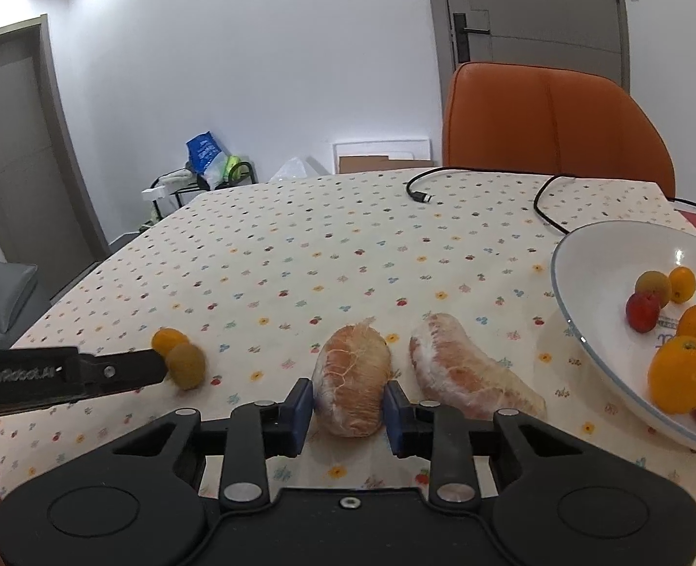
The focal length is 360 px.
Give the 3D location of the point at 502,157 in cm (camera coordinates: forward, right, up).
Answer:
(50.5, 23.8, 19.6)

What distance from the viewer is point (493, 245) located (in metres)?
0.284

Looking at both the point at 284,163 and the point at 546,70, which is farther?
the point at 284,163

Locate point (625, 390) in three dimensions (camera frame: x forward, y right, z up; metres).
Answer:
(0.107, 0.109, -0.041)

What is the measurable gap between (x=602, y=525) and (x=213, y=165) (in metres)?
1.982

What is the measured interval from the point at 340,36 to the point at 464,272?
5.280 ft

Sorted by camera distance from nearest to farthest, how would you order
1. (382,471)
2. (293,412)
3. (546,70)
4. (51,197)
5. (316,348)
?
(293,412) < (382,471) < (316,348) < (546,70) < (51,197)

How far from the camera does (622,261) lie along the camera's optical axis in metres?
0.208

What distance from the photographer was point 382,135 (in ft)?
5.348

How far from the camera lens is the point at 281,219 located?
1.298 ft

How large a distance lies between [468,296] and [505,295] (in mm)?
26

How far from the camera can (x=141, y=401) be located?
192 millimetres

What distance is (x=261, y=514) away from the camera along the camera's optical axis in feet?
0.163

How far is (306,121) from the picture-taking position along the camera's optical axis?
5.524 feet

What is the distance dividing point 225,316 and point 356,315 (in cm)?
9.8

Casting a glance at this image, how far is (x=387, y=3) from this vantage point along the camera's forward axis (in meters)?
1.256

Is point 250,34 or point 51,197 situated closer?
point 250,34

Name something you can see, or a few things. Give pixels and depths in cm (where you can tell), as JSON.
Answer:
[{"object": "black USB cable", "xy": [419, 194]}, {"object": "flowered tablecloth", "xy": [291, 251], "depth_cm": 32.5}, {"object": "orange chair", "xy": [549, 120], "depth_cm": 53.0}, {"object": "white bowl", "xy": [593, 271], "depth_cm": 20.1}, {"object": "peeled pomelo segment", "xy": [352, 384], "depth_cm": 12.9}]
